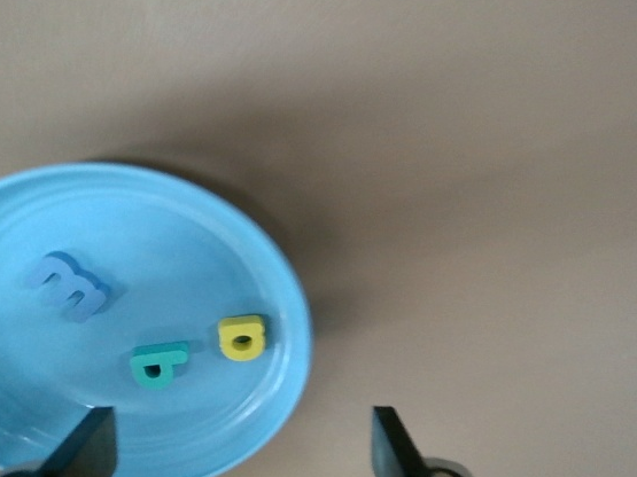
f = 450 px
<question>What's the along-axis gap between the gripper tips and the blue plate at (2, 367), in mm?</question>
<answer>Roughly 71mm.</answer>
<question>Does the end effector need a leftward or rightward shift to align with the blue plate at (2, 367)?</question>
<answer>Left.</answer>
